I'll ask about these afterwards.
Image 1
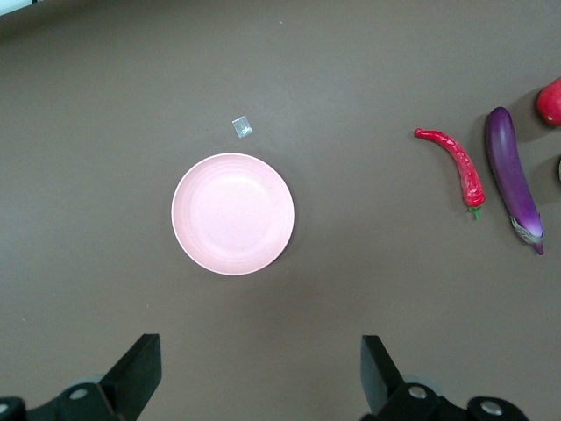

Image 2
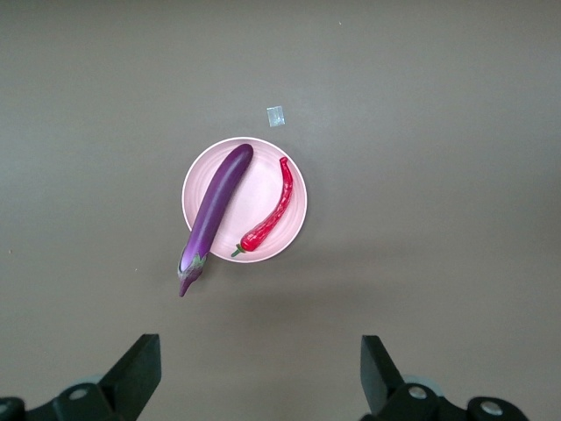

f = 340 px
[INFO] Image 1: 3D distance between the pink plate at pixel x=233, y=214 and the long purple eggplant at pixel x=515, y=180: 18 inches
